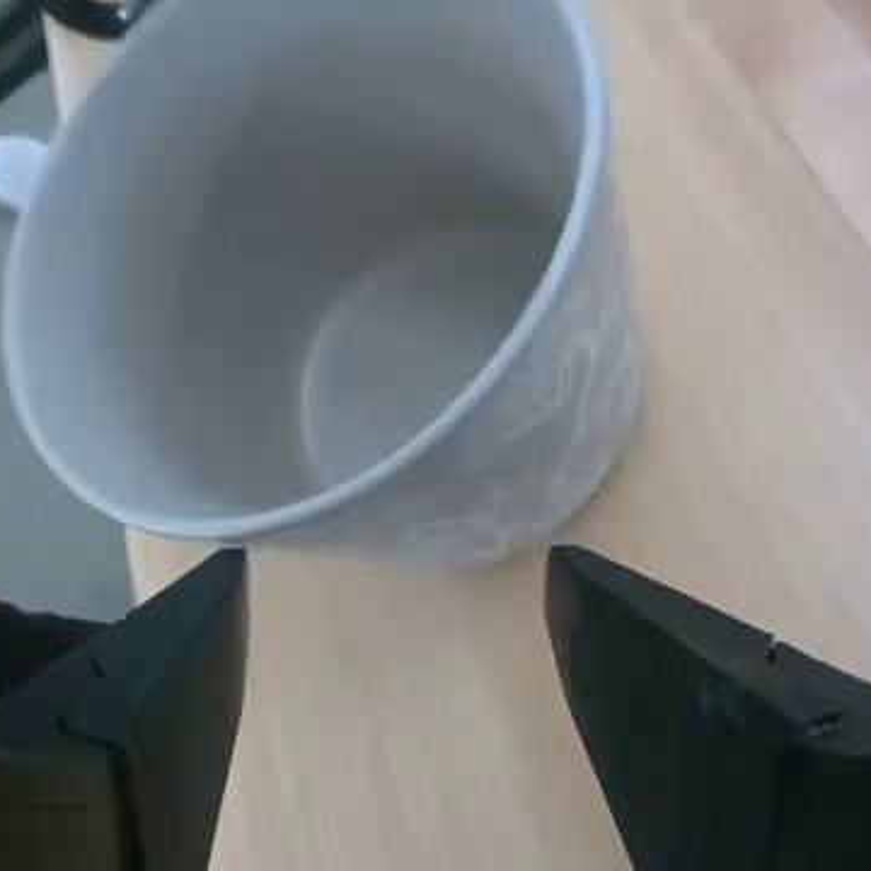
Give me the side offset to the mug at (322, 359), measured from the fingertips. In inches, please. Return JSON. Positive means right.

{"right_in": -0.4}

If we only count the gripper's forward direction, how far is the mug at (322, 359) from the fingertips? In inches, please. Return JSON.

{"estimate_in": 3.2}

In the camera on the hand, the mug at (322, 359) is how much up or down from the gripper center line? In inches, please. Return JSON. Positive means up.

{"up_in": 0.3}

